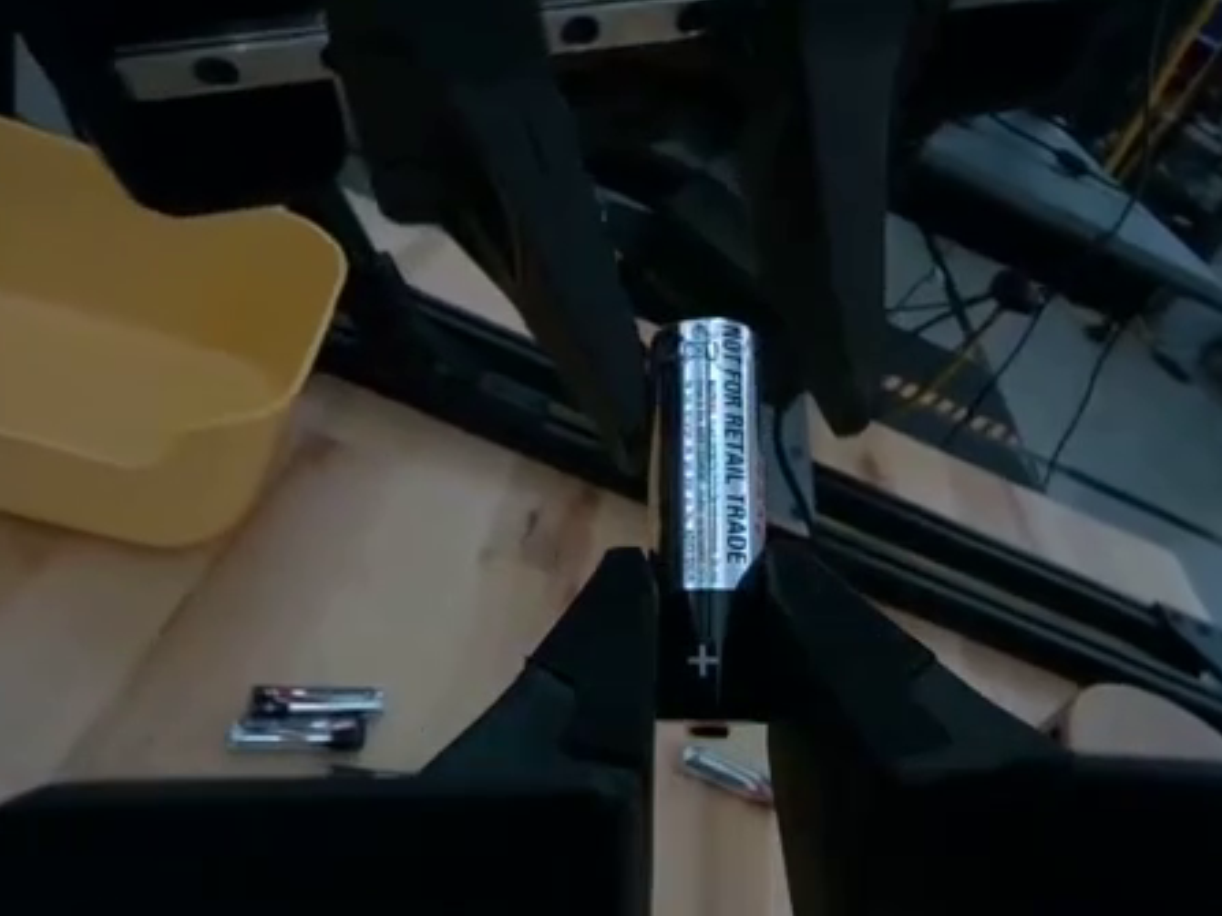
the silvery battery at column 709, row 482 real width = 1.3 cm
the silvery battery at column 709, row 482 estimated length = 4.3 cm
the yellow bin depth value = 36.9 cm
